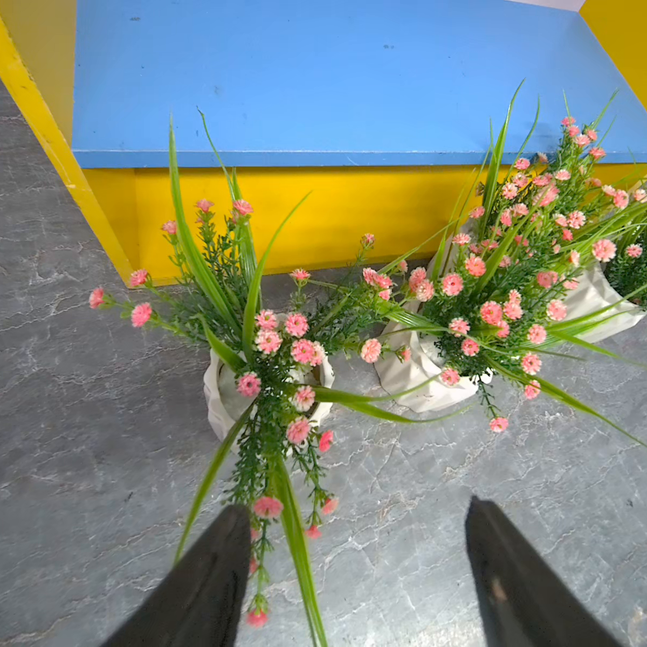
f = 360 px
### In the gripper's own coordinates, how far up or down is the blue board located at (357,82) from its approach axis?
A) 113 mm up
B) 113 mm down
A

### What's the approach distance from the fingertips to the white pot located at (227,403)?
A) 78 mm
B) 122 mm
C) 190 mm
B

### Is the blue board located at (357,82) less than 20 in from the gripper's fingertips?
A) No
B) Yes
B

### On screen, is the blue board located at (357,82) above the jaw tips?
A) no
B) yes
B

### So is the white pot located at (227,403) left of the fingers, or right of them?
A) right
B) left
B

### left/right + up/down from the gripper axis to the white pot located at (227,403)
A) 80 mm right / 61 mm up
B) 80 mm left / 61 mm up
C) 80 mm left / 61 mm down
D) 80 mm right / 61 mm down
C

